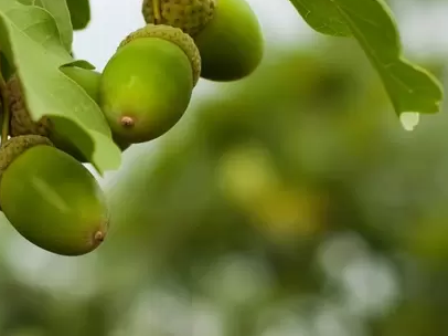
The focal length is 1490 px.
Q: Estimate the distance between the camera and the acorn cluster seen at (119,92).
1. 10.9 inches 2. 6.6 inches
A: 1
